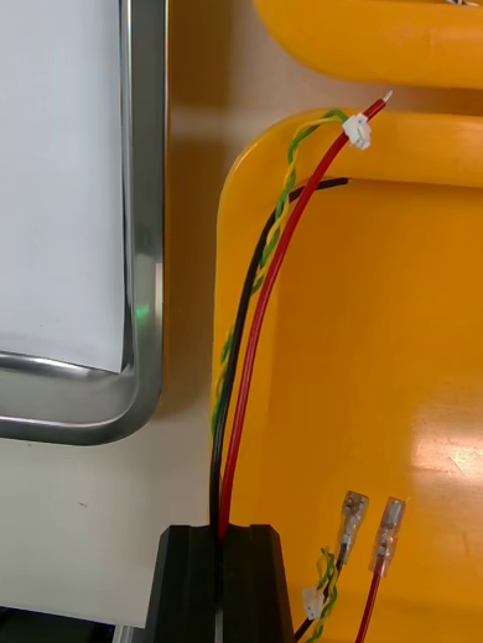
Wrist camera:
how far away is the tray located at x=141, y=155 from the camera in this shot
[A] 15 cm
[B] 7 cm
A
Looking at this photo, what's the depth of the point at x=367, y=411?
[A] 22 cm
[B] 13 cm
A
Estimate depth: the point at x=112, y=10.
[A] 15 cm
[B] 25 cm
A
Can you tell me which is farther away, the point at x=344, y=3 or the point at x=233, y=42?
[A] the point at x=233, y=42
[B] the point at x=344, y=3
A
